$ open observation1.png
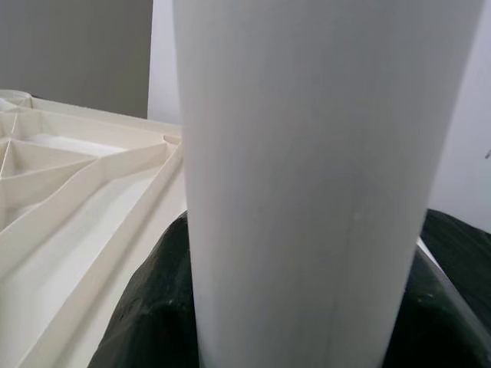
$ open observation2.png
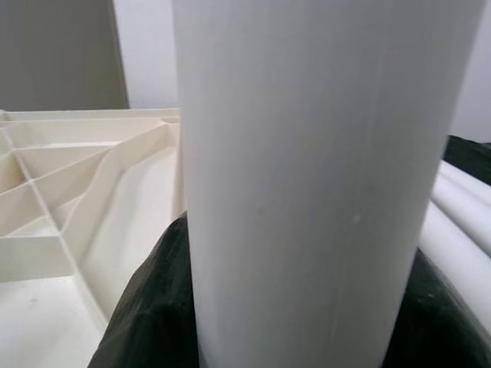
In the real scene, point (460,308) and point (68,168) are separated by 0.33m, point to point.
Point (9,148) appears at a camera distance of 0.34m.
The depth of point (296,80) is 0.05m.
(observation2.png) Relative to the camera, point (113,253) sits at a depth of 0.25m.
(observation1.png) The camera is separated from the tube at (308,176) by 0.05m.
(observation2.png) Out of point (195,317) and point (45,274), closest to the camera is point (195,317).
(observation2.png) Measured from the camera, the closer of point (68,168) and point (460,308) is point (460,308).
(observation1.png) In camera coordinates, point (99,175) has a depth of 0.30m.
